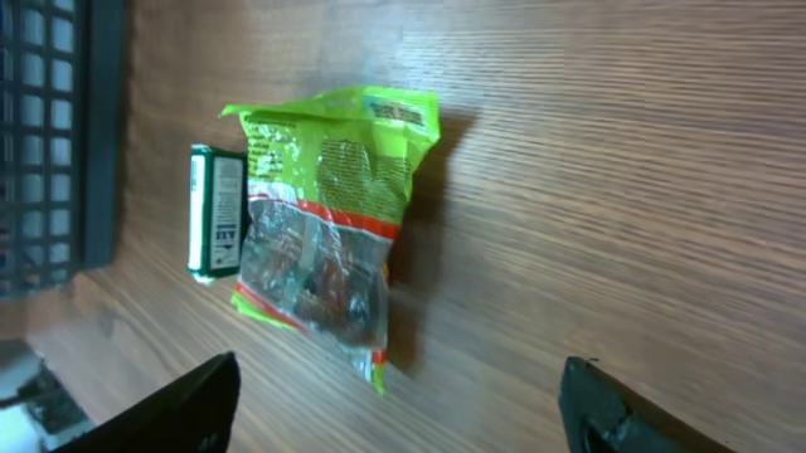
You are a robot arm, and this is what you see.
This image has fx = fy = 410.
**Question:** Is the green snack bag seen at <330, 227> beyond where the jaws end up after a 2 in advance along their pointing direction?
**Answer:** Yep

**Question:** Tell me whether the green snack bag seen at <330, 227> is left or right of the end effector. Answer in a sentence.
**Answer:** In this image, the green snack bag seen at <330, 227> sits on the gripper's left.

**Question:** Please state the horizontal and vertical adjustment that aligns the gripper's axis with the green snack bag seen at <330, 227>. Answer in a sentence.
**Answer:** In the tool frame, pointing the fingers straight at the green snack bag seen at <330, 227> calls for a shift of 1.6 in to the left and 1.1 in down.

